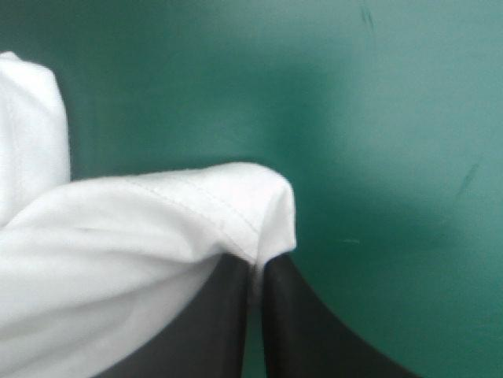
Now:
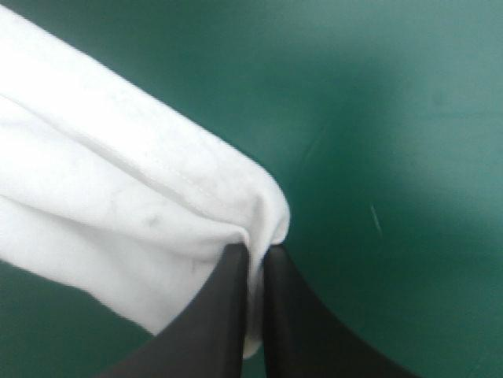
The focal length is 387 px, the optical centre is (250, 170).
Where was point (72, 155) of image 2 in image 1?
out of view
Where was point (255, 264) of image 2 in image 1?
moved
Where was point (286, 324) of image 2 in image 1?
on the gripper
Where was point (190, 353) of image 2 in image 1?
on the gripper
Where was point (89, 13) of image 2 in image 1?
out of view
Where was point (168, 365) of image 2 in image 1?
on the gripper
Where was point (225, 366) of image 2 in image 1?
on the gripper
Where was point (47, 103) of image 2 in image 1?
out of view
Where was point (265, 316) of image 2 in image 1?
on the gripper
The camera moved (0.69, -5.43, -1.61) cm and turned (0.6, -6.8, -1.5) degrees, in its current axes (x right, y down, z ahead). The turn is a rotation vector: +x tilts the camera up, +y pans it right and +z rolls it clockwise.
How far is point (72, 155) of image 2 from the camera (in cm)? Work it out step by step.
Same point in image 1: out of view, so can't triangulate
Depth ~ 12.0 cm
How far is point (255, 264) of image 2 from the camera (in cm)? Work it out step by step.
Same point in image 1: it moved, so can't triangulate
Depth ~ 11.1 cm
